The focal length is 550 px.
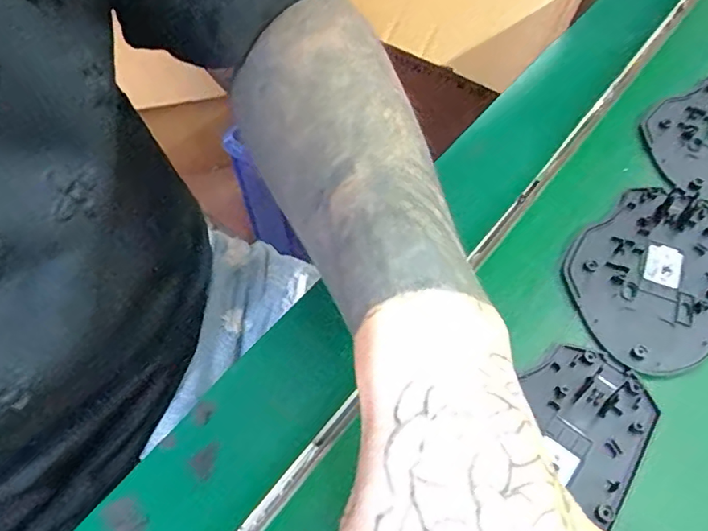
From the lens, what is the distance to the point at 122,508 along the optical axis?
0.216m

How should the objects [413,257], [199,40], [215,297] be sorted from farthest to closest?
[215,297], [199,40], [413,257]

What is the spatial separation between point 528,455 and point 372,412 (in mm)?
45

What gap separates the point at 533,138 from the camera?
1.416 ft

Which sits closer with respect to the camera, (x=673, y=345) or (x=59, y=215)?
(x=59, y=215)

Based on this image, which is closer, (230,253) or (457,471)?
(457,471)

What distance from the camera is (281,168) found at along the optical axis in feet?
0.764

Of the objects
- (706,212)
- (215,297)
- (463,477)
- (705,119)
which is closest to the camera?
(463,477)

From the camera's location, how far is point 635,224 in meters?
0.285

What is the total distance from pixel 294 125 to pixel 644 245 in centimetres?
19.0

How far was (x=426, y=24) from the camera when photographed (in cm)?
60.2

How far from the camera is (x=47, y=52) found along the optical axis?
19.3 centimetres

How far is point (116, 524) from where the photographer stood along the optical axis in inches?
8.41

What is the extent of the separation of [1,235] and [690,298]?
29.5 cm

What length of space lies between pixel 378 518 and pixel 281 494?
100mm

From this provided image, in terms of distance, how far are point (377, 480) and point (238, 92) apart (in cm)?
19.6

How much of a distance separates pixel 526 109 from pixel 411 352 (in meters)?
0.331

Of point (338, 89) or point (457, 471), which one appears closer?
point (457, 471)

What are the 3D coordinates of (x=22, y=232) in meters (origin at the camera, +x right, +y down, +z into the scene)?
(-0.119, -0.012, 0.203)

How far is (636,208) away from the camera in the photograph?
0.956ft

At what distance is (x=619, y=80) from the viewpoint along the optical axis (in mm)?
360

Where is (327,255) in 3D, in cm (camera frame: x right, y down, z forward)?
(-0.9, -0.4, 20.2)

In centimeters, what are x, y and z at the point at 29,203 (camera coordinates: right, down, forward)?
(-11.5, -2.2, 20.1)
